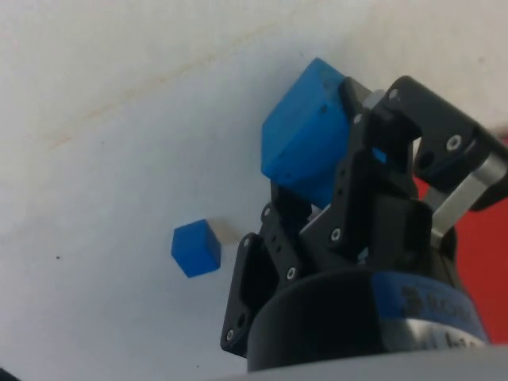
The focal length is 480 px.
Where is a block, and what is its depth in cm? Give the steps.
Position in the image: (196, 246)
Edge pixels: (187, 225), (203, 273)
Size in the image = sqrt((203 - 187)^2 + (273 - 225)^2) = 51 px
True size ≈ 4.0 cm
Depth = focal length * true size / size in the image = 480 * 4.0 / 51 = 37.6 cm
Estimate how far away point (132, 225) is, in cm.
38.5
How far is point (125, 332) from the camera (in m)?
0.467
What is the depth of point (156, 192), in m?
0.365
